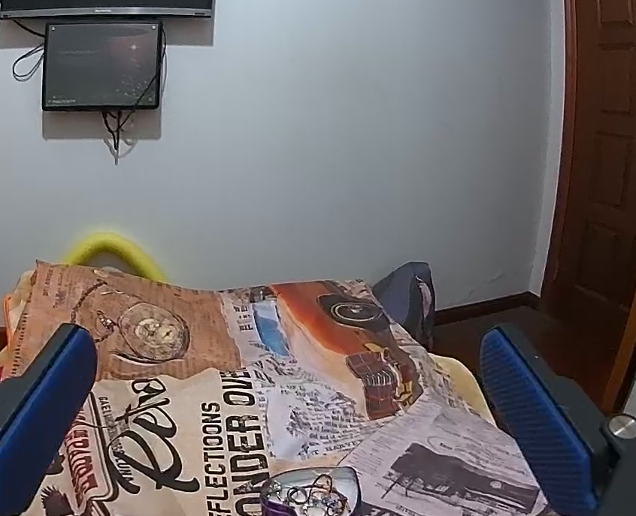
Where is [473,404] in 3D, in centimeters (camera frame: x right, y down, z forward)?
(26.7, 25.7, 73.8)

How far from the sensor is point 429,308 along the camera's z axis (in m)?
1.74

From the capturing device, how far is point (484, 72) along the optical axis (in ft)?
6.15

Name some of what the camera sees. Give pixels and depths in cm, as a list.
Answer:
- door (619, 164): 173.4 cm
- newspaper-print bedspread (213, 427): 53.1 cm
- purple heart-shaped jewelry box (313, 506): 41.0 cm

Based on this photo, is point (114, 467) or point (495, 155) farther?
point (495, 155)

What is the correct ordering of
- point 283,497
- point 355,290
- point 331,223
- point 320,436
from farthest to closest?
point 331,223 → point 355,290 → point 320,436 → point 283,497

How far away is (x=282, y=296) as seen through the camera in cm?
103.7

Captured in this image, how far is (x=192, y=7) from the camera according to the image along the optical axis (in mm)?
1304

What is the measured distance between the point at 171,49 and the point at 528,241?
1.96 metres

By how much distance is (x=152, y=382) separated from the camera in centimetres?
64.5

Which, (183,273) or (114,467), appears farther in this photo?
(183,273)

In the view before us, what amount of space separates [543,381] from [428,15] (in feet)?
6.39

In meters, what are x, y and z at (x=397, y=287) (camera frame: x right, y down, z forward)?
(0.305, 0.116, 1.765)

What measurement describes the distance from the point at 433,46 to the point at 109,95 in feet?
4.24

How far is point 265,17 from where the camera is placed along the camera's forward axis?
4.808 ft

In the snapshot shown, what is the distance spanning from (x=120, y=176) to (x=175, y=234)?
286mm

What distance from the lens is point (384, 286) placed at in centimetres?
180.5

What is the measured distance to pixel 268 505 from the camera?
0.40 m
